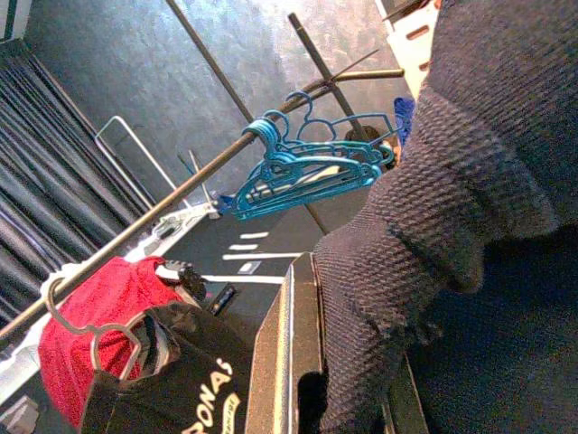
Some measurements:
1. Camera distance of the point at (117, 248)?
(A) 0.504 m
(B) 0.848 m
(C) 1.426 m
A
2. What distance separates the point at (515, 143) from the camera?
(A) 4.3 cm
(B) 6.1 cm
B
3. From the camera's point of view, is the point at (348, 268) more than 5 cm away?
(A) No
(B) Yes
B
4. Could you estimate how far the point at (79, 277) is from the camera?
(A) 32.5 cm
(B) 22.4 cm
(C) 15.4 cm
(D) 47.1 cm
D
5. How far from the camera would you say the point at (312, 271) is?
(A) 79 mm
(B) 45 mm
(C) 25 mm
A
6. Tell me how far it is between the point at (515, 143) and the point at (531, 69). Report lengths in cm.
1.2 cm.
